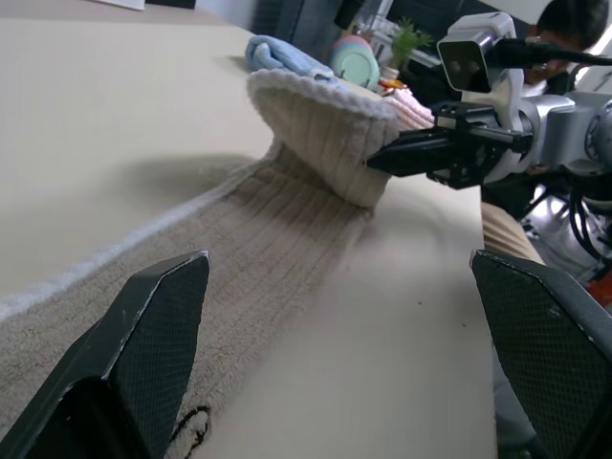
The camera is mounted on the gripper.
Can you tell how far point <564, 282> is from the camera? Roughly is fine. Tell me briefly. The photo places point <564, 282> at a depth of 3 inches.
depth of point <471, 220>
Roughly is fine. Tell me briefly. The camera's distance to point <471, 220> comes out to 18 inches.
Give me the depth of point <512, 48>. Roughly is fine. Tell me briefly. Point <512, 48> is at a depth of 9 inches.
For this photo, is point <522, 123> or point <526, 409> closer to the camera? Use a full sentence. Looking at point <522, 123> and point <526, 409>, the camera sits closer to point <526, 409>.
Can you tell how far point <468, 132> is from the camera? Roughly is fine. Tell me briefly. Point <468, 132> is at a depth of 10 inches.
